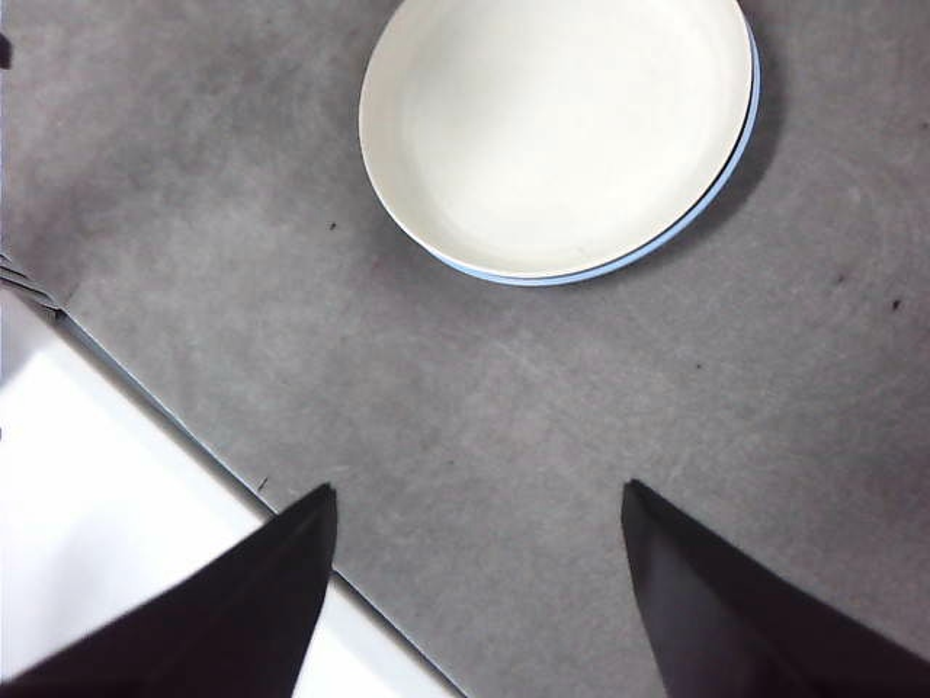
Input: Are my fingertips within 0.6 m of the white plate at [541, 134]? (yes/no)
Output: yes
